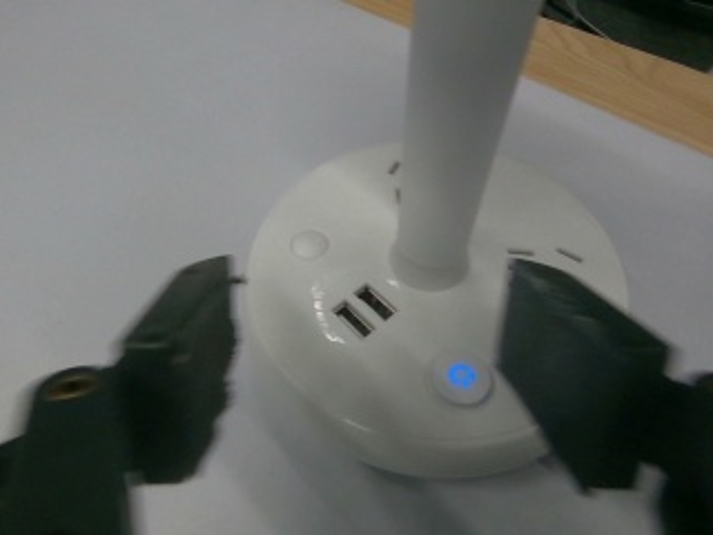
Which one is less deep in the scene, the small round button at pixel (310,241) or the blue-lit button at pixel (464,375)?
blue-lit button
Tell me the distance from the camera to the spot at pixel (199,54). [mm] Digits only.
281
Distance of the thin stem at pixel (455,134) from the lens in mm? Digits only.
104
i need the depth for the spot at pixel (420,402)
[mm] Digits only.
125
